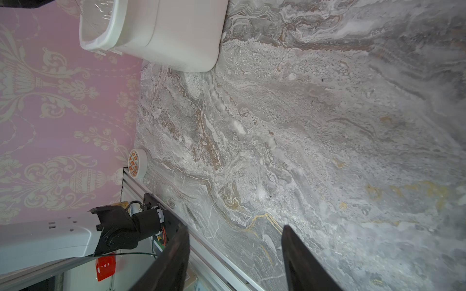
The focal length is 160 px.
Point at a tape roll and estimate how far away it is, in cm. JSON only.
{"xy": [137, 163], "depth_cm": 52.2}
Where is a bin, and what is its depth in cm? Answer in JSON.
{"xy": [176, 37], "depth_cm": 25.4}
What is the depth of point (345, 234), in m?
0.195
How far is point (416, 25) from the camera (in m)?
0.161
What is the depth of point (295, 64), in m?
0.236
